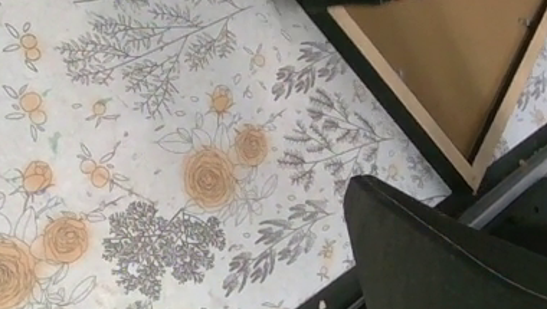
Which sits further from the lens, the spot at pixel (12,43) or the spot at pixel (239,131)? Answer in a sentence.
The spot at pixel (239,131), it's more distant.

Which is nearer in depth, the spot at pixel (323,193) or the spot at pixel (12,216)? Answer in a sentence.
The nearer one is the spot at pixel (12,216).

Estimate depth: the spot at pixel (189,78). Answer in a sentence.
It's about 16.2 inches away.

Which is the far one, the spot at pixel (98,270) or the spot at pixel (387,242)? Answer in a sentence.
The spot at pixel (98,270) is farther.

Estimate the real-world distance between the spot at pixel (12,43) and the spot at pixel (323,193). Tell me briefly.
roughly 9.7 inches

